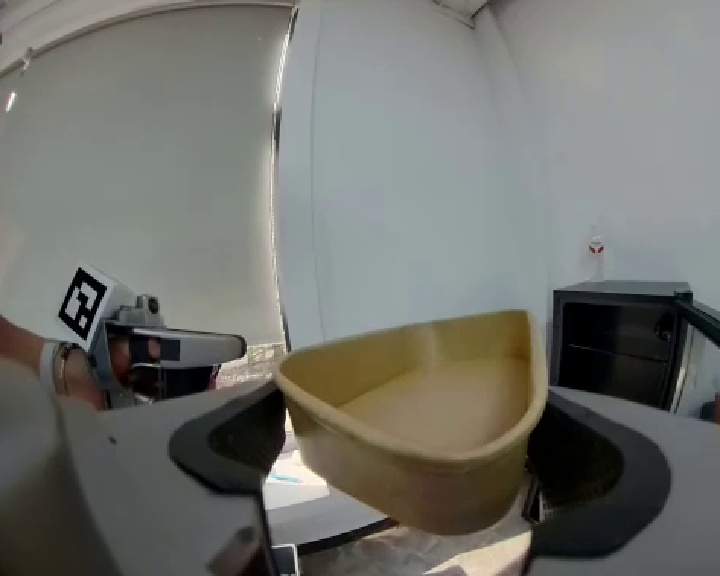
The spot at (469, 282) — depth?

It's about 85.9 cm away.

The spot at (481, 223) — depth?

It's about 87.0 cm away.

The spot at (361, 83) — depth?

It's about 70.6 cm away.

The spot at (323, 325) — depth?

It's about 70.7 cm away.

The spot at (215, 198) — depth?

It's about 76.6 cm away.

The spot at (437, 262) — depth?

It's about 81.5 cm away.

